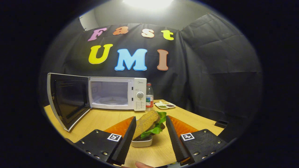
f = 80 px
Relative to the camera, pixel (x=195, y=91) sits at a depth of 29.0 in.
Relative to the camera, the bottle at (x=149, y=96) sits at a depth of 20.0 in.
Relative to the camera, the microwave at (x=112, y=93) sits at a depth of 20.3 in.
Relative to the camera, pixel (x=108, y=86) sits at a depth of 19.2 in.
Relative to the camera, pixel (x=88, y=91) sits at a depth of 15.2 in.
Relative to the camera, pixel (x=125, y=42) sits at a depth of 29.0 in.
